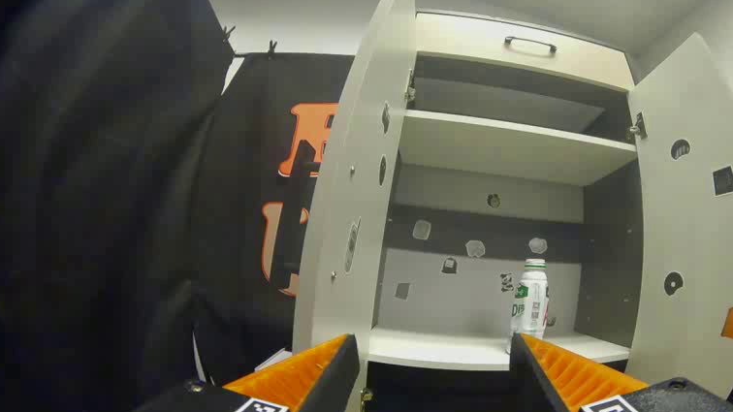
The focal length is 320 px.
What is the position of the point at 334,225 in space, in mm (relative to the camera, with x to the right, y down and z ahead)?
(-23, 16, 222)

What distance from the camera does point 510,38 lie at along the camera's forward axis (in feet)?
1.639

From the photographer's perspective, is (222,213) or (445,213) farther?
(222,213)

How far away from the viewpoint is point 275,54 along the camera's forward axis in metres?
1.091

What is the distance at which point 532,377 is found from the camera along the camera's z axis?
0.096 m

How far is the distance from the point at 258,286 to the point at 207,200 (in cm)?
34.7

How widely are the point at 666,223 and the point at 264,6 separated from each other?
2.284 meters

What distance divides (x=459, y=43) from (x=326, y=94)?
590 millimetres

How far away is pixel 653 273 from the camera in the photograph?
0.331 m

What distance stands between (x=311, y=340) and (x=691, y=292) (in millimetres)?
481

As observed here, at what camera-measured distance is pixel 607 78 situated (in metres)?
0.447

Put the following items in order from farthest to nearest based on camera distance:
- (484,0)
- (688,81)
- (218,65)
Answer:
(484,0), (218,65), (688,81)

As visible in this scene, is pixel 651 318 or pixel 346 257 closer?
pixel 346 257

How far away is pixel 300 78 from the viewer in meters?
1.046

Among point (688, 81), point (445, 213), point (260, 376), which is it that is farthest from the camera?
point (445, 213)

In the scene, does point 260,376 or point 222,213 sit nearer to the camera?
point 260,376

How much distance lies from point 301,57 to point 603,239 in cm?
121.5

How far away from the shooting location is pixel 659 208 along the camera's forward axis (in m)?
0.339

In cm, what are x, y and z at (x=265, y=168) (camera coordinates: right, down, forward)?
(-33.8, -13.4, 97.7)

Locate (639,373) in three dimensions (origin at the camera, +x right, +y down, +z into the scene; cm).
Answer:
(42.0, 33.9, 28.7)

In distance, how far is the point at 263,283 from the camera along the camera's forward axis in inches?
36.56

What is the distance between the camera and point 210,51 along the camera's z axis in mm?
841

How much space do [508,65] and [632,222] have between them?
433 mm
